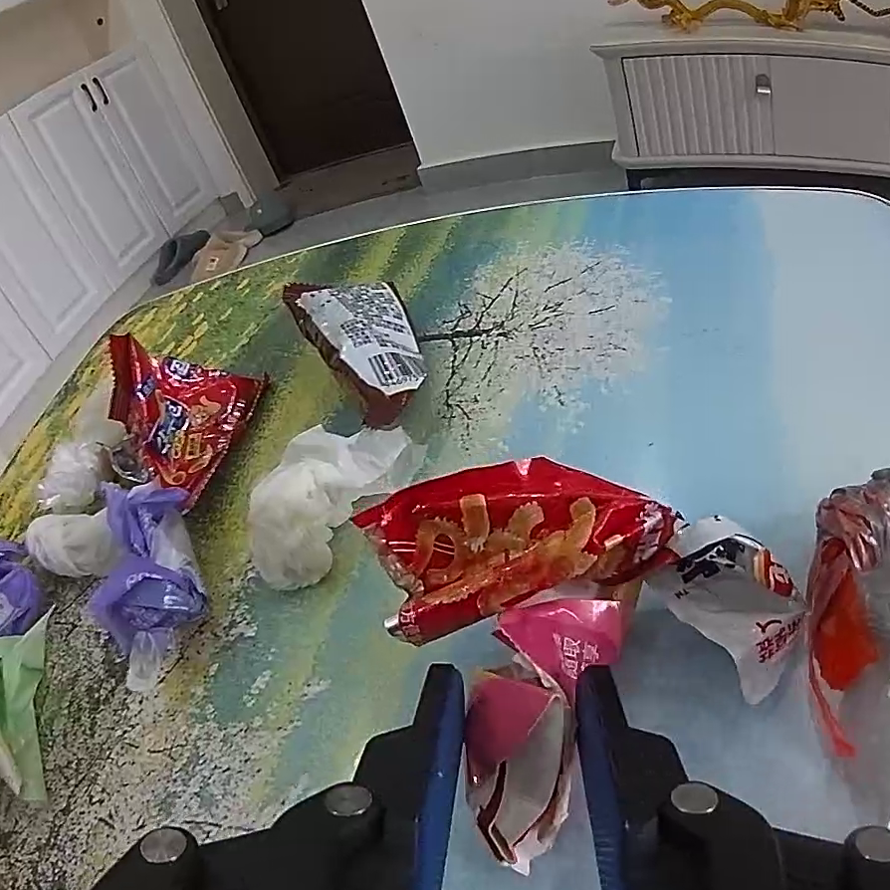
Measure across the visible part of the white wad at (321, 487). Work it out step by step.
Physical size ≈ 6.0 cm
Endpoints: (257, 572), (368, 428)
Size in pixels = sqrt((368 - 257)^2 + (572 - 428)^2) = 182 px
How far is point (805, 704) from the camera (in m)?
0.130
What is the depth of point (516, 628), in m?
0.123
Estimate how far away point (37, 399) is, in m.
1.481
